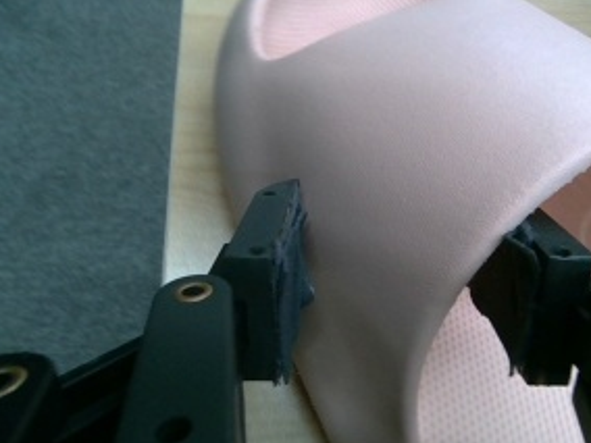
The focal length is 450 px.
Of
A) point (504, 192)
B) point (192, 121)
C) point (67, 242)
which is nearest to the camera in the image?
point (504, 192)

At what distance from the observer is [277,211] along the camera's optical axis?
0.090 metres

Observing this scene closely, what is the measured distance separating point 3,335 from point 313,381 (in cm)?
76.6

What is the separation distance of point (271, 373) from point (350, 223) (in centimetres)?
3.2

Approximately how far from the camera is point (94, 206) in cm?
82.5

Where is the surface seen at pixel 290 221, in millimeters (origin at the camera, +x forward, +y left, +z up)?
(90, 1, 0)

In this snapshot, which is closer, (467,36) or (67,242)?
(467,36)

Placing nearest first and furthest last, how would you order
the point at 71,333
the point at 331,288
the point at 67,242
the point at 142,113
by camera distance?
the point at 331,288, the point at 71,333, the point at 67,242, the point at 142,113

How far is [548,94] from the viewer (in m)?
0.091

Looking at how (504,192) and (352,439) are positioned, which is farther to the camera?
(352,439)

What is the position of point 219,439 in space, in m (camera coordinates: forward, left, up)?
(0.048, 0.008, -0.022)

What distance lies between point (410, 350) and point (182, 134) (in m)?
0.108

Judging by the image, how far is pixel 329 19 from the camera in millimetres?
167

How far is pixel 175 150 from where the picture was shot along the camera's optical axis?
0.497 feet

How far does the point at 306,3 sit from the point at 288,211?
4.25 inches

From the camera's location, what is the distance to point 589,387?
0.068 meters

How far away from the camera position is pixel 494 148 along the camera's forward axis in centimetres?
8.9

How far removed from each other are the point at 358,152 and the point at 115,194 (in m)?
0.814

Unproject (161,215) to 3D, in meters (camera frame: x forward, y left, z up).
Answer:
(0.836, 0.237, 0.012)

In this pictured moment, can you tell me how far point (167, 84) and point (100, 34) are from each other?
0.600ft

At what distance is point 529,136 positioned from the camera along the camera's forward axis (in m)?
0.087

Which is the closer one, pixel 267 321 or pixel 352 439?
pixel 267 321

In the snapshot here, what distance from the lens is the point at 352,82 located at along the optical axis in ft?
0.337
